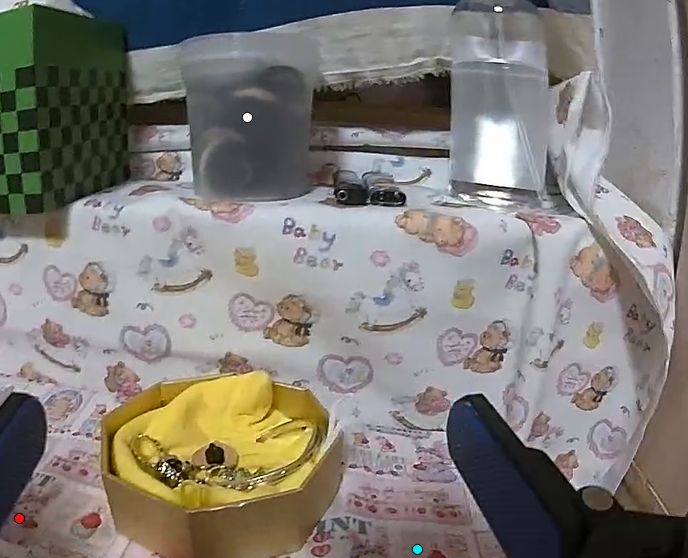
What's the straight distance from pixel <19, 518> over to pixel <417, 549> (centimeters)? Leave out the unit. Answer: 20.2
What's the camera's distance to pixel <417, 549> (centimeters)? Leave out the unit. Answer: 20.7
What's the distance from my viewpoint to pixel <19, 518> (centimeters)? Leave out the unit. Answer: 17.8
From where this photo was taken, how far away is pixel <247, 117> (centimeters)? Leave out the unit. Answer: 26.9
